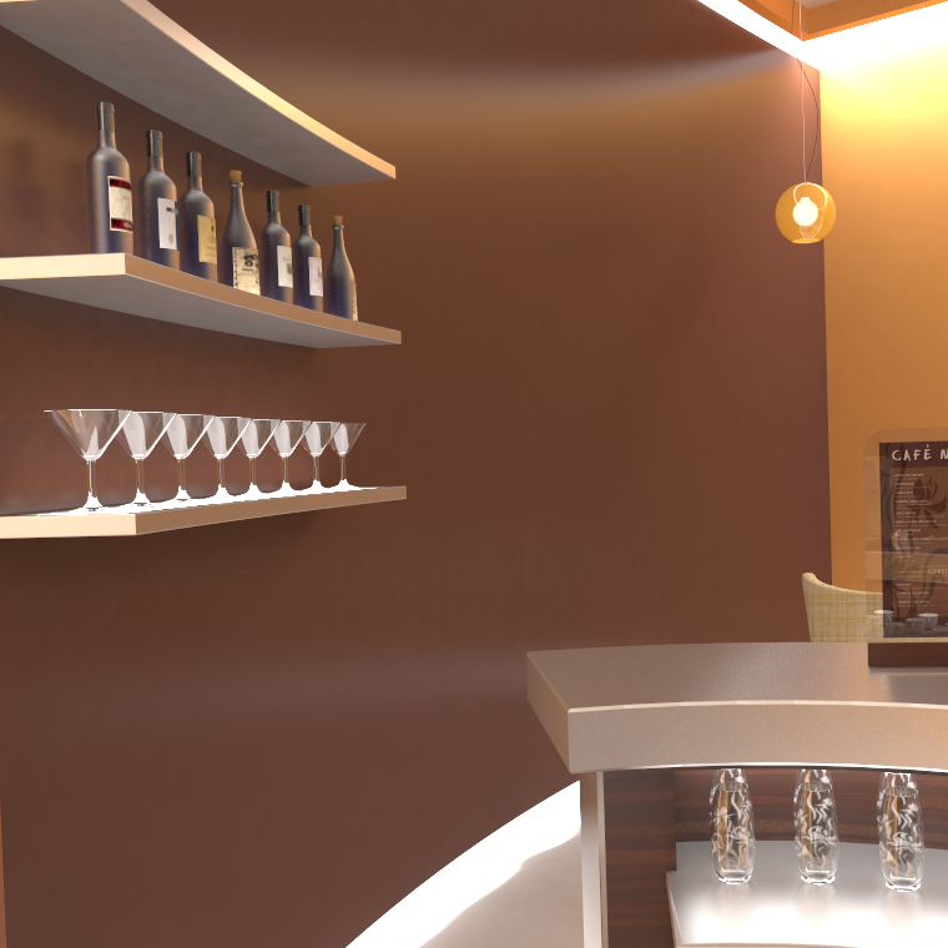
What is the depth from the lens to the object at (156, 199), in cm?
212.4
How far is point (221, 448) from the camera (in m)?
2.293
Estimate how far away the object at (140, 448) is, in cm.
205.5
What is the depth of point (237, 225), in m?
2.422
